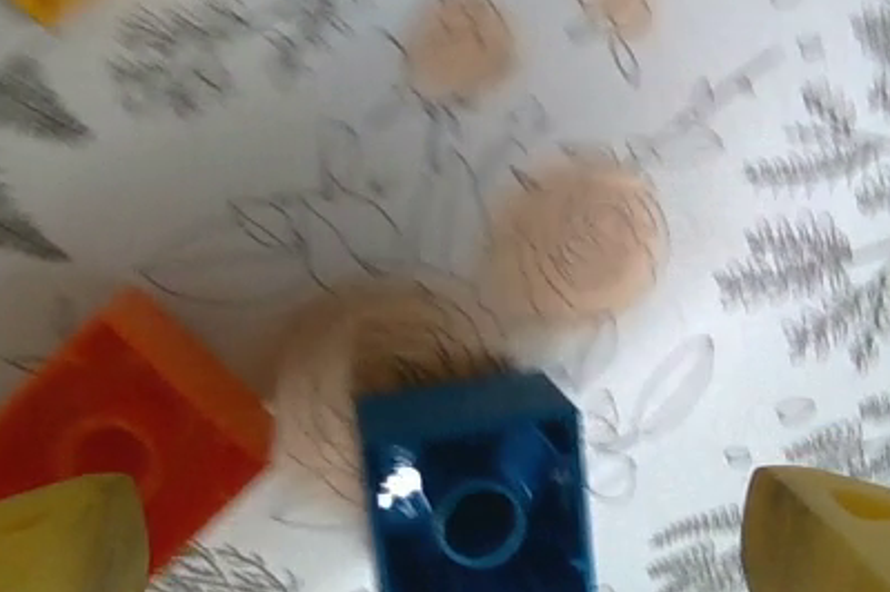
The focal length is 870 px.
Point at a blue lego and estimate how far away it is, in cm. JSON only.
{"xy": [477, 501], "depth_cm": 12.7}
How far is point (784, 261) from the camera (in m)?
0.151
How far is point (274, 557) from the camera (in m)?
0.143
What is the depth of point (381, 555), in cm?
12.3
